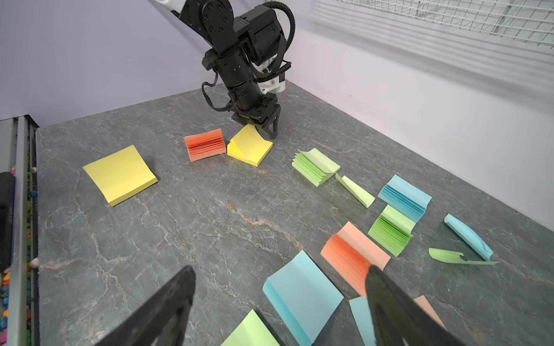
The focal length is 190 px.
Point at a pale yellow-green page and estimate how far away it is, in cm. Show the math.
Position in the image: (120, 173)
Endpoints: (109, 155), (132, 195)
Size in pixels = √((132 − 109)² + (195 − 155)²) = 46 px
Real size ≈ 7.8 cm
Distance = focal length × real size ÷ size in pixels = 190 × 7.8 ÷ 46 = 32.2 cm
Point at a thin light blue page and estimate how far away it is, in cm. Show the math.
Position in the image: (312, 298)
Endpoints: (289, 311), (328, 279)
Size in pixels = √((328 − 289)² + (311 − 279)²) = 50 px
Real size ≈ 6.7 cm
Distance = focal length × real size ÷ size in pixels = 190 × 6.7 ÷ 50 = 25.5 cm
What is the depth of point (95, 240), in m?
0.288
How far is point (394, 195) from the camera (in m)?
0.376
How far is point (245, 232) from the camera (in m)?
0.316
